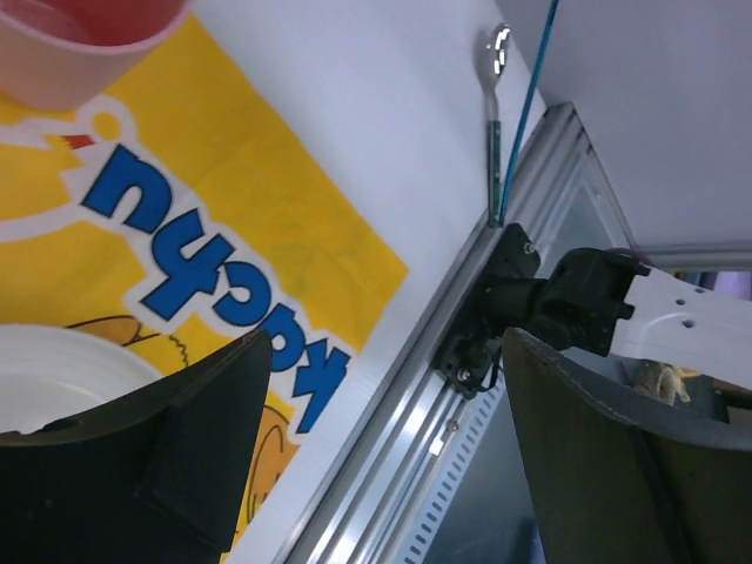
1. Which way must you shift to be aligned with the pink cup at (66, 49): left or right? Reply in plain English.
For the pink cup at (66, 49), it's left.
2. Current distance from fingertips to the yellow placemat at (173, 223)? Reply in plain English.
20.3 cm in a straight line.
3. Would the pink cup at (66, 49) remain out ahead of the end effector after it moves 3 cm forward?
Yep.
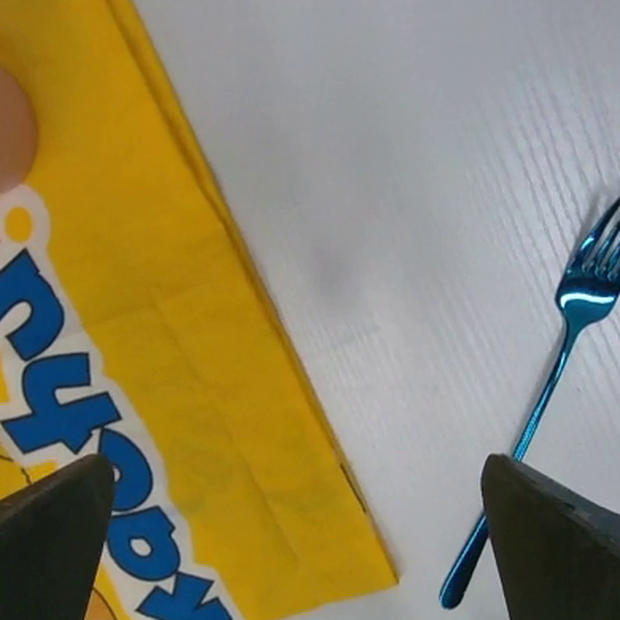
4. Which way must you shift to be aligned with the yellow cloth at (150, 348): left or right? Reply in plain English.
For the yellow cloth at (150, 348), it's left.
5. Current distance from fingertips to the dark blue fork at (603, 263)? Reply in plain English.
17.5 cm in a straight line.
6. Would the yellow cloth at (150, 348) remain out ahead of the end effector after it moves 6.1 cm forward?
Yep.
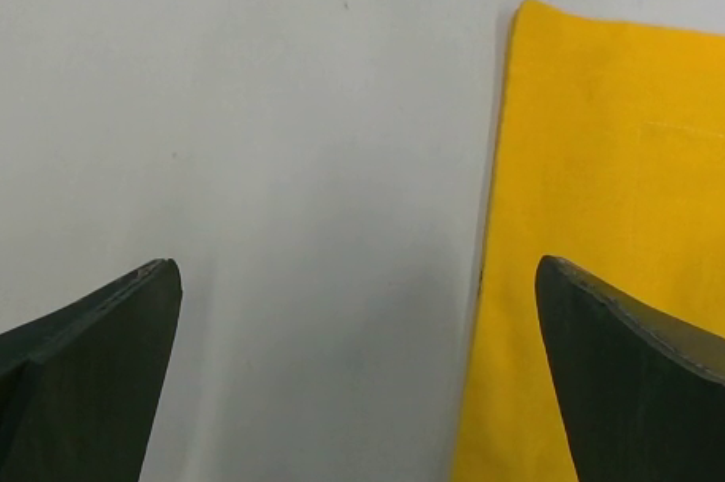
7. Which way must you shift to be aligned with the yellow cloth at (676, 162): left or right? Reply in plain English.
For the yellow cloth at (676, 162), it's right.
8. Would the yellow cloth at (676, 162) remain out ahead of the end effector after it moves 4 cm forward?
Yep.
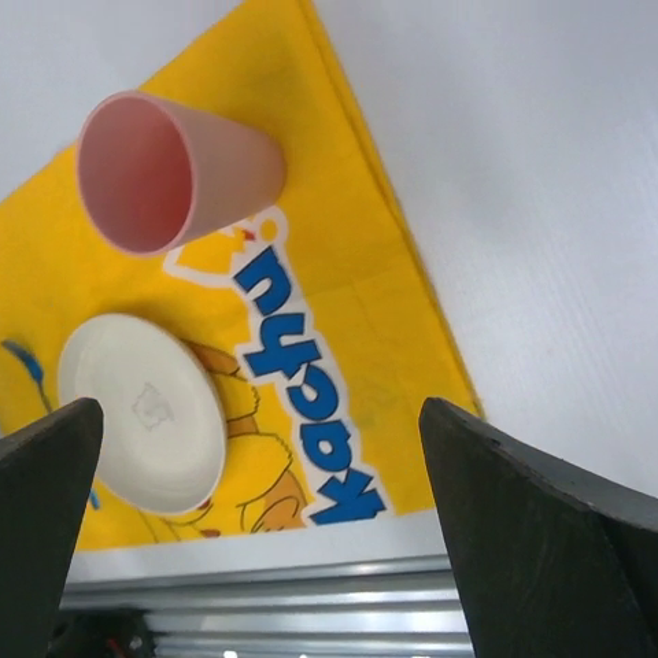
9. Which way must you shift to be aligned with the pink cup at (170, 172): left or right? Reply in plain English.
For the pink cup at (170, 172), it's left.
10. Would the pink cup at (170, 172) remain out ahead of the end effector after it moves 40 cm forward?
Nope.
